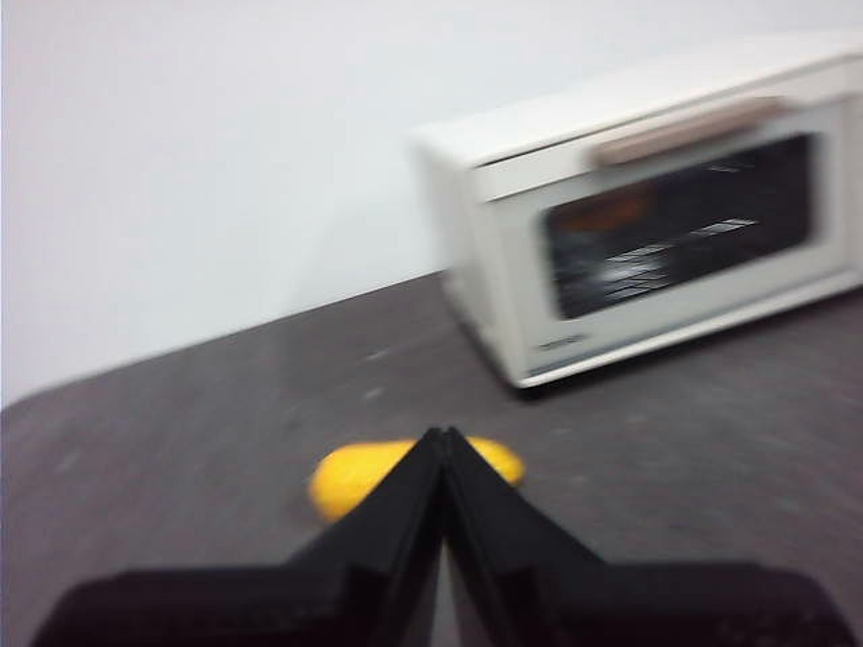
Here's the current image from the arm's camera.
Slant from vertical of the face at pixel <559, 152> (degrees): 3°
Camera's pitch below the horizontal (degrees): 25°
